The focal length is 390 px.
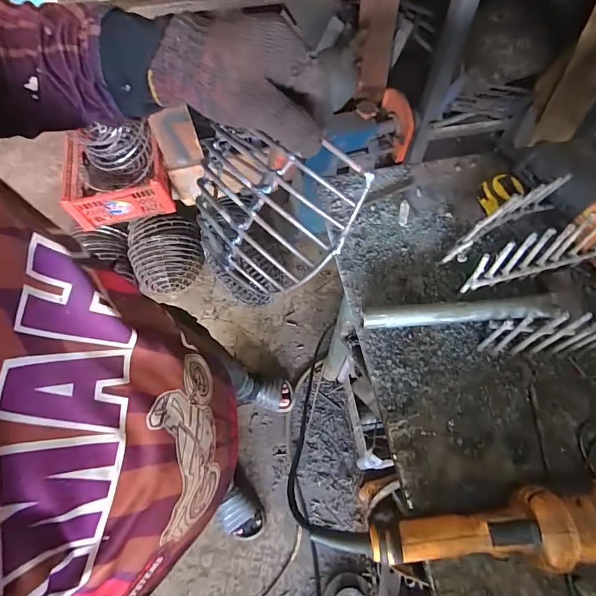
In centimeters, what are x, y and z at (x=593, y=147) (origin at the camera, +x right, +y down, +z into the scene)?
(41.9, -21.3, 52.0)

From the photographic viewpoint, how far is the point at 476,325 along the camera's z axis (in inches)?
16.90

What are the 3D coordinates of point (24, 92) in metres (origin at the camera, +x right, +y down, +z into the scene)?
(-0.202, -0.152, 0.294)

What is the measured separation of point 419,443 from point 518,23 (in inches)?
52.34

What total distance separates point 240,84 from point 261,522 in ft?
3.777

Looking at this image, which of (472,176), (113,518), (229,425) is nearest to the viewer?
(113,518)

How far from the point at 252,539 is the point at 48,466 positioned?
106.6 centimetres

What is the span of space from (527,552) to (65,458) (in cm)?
34.2

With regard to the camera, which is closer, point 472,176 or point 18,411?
point 18,411

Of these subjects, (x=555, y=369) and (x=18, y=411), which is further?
(x=555, y=369)

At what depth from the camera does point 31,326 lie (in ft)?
0.705

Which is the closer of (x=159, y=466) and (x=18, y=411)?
(x=18, y=411)

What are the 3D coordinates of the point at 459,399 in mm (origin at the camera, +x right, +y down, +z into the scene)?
(168, 105, 399)

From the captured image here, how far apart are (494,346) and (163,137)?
1218 millimetres

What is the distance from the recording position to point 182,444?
11.14 inches

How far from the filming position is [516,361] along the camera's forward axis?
414 millimetres

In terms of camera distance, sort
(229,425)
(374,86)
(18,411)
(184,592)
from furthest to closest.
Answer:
(374,86) > (184,592) > (229,425) > (18,411)

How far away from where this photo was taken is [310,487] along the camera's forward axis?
1167 millimetres

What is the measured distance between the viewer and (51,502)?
0.220 meters

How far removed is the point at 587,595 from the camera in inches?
12.66

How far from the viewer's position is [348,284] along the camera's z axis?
0.445 meters

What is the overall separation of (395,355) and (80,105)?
1.178ft

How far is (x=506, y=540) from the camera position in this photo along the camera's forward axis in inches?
12.12
